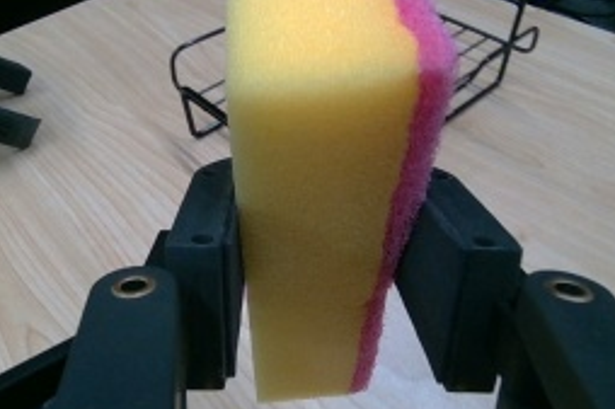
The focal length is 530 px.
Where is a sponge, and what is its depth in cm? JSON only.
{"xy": [340, 59], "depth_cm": 5.7}
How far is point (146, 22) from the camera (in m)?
0.484
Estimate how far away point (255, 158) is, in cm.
6.5
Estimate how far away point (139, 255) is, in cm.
29.4
